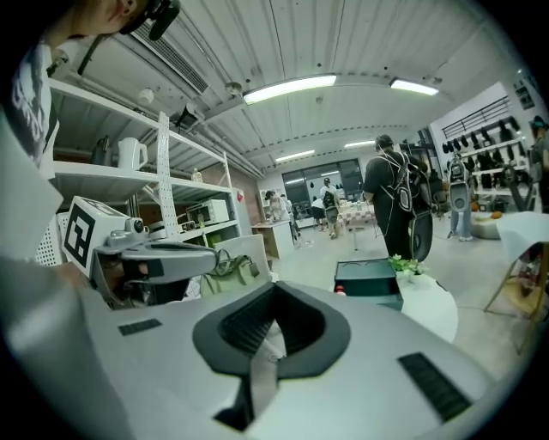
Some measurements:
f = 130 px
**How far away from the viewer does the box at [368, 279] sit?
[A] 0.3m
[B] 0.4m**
[B]

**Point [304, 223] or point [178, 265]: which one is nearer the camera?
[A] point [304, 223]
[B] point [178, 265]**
[B]

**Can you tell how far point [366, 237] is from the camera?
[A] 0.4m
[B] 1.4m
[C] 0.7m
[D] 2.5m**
[D]

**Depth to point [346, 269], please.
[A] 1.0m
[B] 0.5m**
[B]

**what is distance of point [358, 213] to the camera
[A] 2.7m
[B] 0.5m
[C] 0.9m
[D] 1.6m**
[D]

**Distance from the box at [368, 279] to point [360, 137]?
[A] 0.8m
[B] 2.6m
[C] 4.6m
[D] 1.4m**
[C]

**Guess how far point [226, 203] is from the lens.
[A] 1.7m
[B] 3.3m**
[A]

